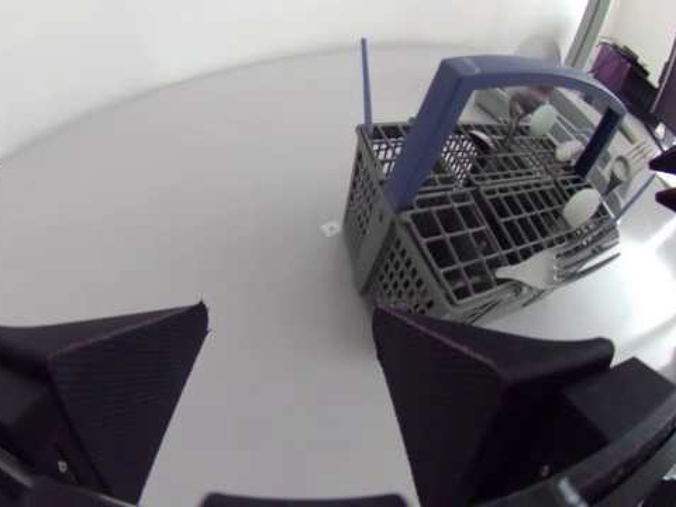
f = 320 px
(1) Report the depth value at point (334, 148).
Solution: 382 mm
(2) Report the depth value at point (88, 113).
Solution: 378 mm
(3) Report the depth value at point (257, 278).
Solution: 279 mm
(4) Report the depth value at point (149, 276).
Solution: 262 mm
